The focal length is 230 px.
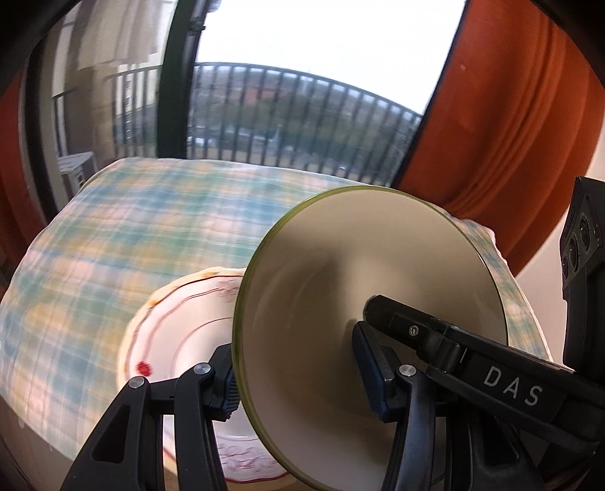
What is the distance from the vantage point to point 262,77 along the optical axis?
0.475 metres

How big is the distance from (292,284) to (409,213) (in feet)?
0.224

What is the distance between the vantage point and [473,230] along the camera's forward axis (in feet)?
1.994

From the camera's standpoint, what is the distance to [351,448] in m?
0.077

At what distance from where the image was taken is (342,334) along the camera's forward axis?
0.116 m

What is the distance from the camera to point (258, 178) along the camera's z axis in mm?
453

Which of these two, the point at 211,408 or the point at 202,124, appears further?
the point at 202,124

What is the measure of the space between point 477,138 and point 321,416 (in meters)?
0.685

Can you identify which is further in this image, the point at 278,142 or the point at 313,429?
the point at 278,142

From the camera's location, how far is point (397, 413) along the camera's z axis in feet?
0.201

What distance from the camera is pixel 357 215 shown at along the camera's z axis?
0.351 feet

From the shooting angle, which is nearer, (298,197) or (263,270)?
(263,270)

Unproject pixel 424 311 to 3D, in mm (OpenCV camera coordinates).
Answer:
(69, 28, 121)

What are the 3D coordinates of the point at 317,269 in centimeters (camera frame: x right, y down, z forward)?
(0.5, 0.3, 10.9)

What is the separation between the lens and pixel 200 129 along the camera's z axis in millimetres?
569

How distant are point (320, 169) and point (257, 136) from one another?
22.4 centimetres

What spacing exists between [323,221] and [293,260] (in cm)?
2.1

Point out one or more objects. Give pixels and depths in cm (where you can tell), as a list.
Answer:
- orange curtain (511, 113)
- plaid-clothed counter (114, 246): 24.5 cm
